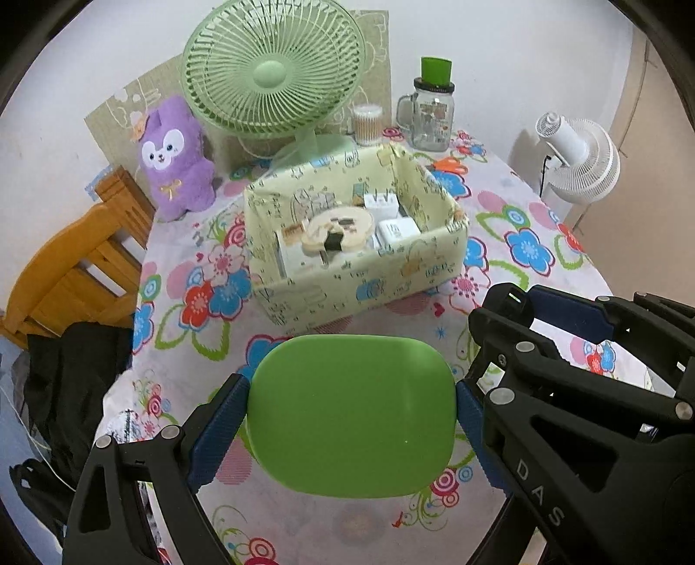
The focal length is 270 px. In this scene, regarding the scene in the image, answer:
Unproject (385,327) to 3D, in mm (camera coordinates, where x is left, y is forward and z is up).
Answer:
(-37, 278, -26)

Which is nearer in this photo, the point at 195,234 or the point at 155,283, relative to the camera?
the point at 155,283

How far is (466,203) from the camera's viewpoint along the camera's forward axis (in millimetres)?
358

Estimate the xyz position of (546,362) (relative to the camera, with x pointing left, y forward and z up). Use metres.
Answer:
(-0.063, 0.068, -0.019)

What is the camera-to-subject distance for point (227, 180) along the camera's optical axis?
44.8cm

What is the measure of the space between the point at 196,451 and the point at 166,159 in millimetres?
457

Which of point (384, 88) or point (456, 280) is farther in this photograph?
point (384, 88)

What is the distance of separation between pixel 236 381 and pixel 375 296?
7.05 inches

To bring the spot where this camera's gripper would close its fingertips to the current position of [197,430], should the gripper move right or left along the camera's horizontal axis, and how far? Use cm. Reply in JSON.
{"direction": "left", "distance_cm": 5.0}

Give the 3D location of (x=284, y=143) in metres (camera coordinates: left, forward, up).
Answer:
(0.135, 0.465, 0.328)

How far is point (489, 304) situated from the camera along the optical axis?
12.6cm

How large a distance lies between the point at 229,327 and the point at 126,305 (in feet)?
1.986

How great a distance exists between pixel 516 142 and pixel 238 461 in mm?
1005

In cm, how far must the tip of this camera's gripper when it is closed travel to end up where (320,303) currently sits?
11.5

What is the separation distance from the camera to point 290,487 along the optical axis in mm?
93

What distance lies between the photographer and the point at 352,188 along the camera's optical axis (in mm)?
313

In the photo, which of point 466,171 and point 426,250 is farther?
point 466,171

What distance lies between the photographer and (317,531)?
18.4 cm

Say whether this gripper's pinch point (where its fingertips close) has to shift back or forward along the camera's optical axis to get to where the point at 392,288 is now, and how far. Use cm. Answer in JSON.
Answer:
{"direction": "forward", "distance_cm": 12.5}

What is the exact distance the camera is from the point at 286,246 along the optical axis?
306 mm

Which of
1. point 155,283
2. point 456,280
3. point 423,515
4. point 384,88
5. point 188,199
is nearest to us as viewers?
point 423,515

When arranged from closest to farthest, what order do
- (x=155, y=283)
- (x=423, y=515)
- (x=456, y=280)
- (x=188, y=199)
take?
(x=423, y=515) < (x=456, y=280) < (x=155, y=283) < (x=188, y=199)

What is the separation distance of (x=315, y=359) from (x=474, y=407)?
0.066 metres

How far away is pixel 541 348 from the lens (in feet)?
0.248

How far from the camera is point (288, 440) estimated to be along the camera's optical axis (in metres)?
0.098

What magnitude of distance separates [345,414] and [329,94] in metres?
0.320

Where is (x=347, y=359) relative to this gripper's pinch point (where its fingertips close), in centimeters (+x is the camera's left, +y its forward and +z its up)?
(0.1, -2.2, 1.2)
